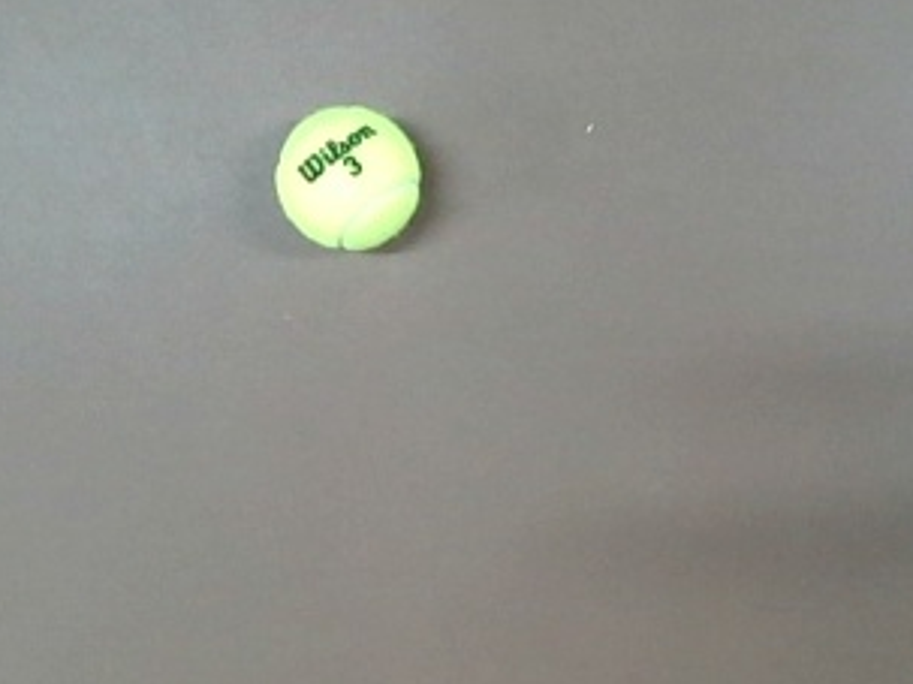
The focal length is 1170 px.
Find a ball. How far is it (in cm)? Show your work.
Position in the image: (348, 164)
Opposite edges: (275, 177), (420, 177)
Size in the image = 420 - 275 = 145 px
True size ≈ 6.8 cm
Distance from the camera = focal length × true size / size in the image = 1170 × 6.8 / 145 = 54.9 cm
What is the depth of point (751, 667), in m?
0.64
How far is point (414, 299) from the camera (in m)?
0.61
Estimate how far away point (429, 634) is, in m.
0.64
